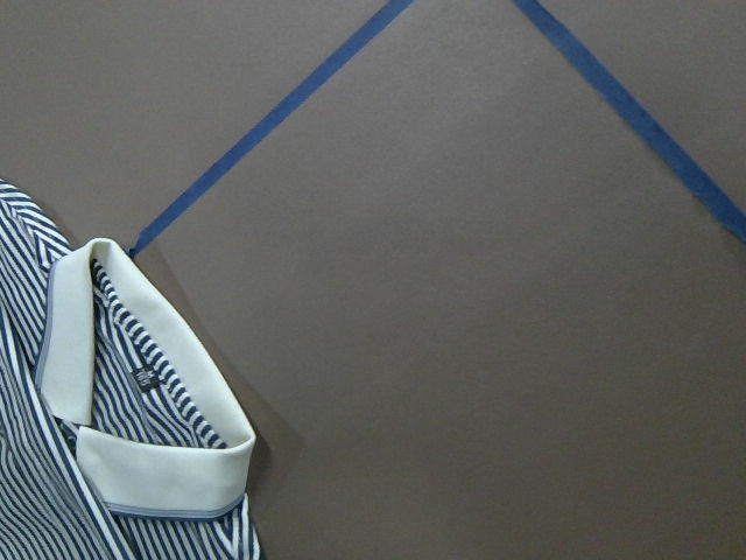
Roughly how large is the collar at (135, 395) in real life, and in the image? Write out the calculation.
True size ≈ 18.1 cm
Endpoints: (56, 262), (207, 517)
Apparent size = √((207 − 56)² + (517 − 262)²) = 296 px
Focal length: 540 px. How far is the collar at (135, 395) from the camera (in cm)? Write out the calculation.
Distance from the camera = focal length × true size ÷ apparent size = 540 × 18.1 ÷ 296 = 33.0 cm
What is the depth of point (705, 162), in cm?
24.0
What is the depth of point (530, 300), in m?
0.260
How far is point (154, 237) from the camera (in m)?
0.332
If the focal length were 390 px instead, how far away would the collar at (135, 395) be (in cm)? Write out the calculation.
Distance from the camera = focal length × true size ÷ apparent size = 390 × 18.1 ÷ 296 = 23.8 cm
